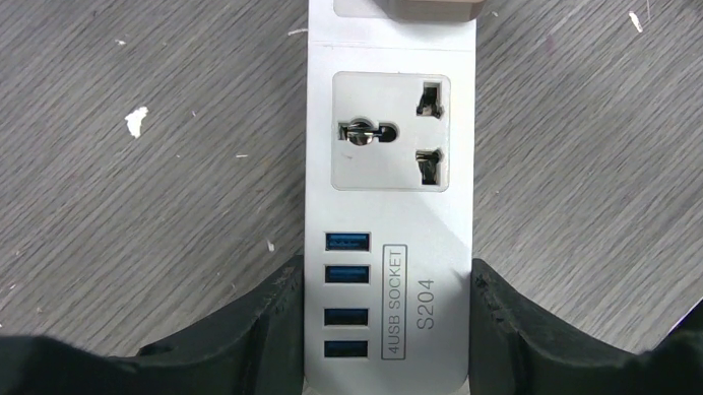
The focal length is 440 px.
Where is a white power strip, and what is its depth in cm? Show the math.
Location: (390, 68)
Edges: (305, 185), (472, 187)
Span in the image = √((472 − 305)² + (187 − 185)²) = 167 px
Real span ≈ 4.8 cm
Depth = focal length × real span / span in the image = 440 × 4.8 / 167 = 12.6 cm
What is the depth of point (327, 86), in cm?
12.4
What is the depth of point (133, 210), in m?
0.150
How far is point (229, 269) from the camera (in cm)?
15.3
